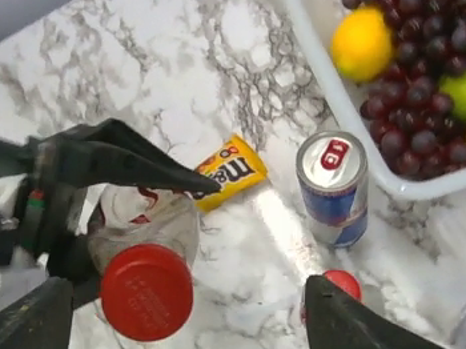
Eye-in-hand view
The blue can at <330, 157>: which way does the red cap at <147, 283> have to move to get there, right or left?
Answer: right
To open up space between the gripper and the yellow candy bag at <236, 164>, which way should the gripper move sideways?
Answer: left
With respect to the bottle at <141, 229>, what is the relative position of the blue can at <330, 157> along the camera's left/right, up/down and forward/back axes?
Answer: right by 127 millimeters, then up by 51 millimeters, then forward by 96 millimeters
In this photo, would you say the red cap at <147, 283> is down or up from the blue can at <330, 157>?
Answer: down
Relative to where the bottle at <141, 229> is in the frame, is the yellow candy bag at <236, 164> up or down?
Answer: up
